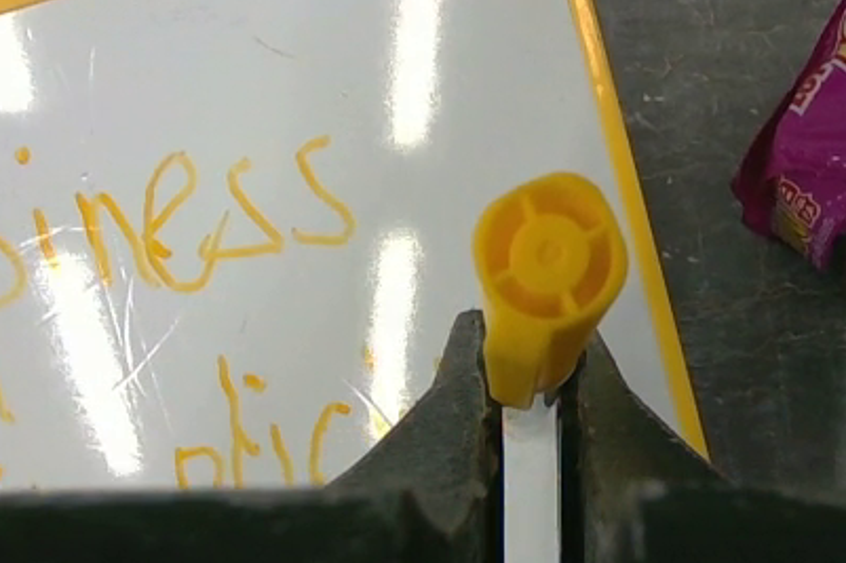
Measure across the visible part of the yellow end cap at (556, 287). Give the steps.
Actual size ≈ 1.2 cm
Opposite edges: (484, 295), (623, 281)
Apparent size = √((623 - 484)² + (295 - 281)²) = 140 px
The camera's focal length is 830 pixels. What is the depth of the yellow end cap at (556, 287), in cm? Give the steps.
Distance = focal length × actual size / apparent size = 830 × 1.2 / 140 = 7.1 cm
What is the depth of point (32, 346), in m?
0.232
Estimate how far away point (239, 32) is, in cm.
20.8
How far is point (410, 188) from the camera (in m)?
0.210
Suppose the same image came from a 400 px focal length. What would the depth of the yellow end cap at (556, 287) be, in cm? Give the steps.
Distance = focal length × actual size / apparent size = 400 × 1.2 / 140 = 3.4 cm
